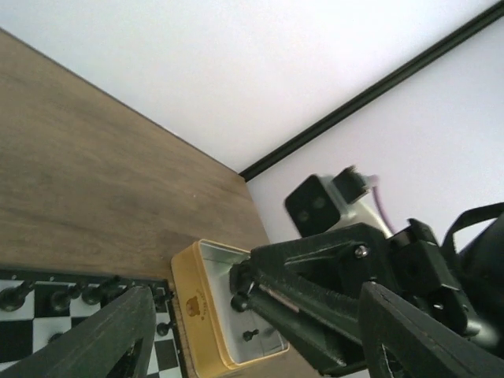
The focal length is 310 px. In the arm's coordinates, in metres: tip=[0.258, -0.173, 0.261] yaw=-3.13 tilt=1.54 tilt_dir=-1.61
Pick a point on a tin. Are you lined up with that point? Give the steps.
Tin: at (197, 303)
Going straight down, the gripper lands: below the picture
Gap right in the picture ≈ 0.163 m
Gap up in the picture ≈ 0.233 m
Picture right, in the arm's axes = (cos(yaw), sin(yaw)) = (cos(-3.13), sin(-3.13)) = (-1.000, -0.012)
Picture up, in the arm's axes = (-sin(yaw), cos(yaw)) = (0.012, -1.000)
Move = gap right × picture right + gap up × picture up = 0.163 × (-1.000, -0.012) + 0.233 × (0.012, -1.000) = (-0.160, -0.235) m
Target = tip + move = (0.258, -0.173) + (-0.160, -0.235) = (0.098, -0.408) m
Distance to move = √((-0.160)² + (-0.235)²) = 0.284 m
Lined up (within 0.02 m)? 0.284 ≥ 0.02, so no
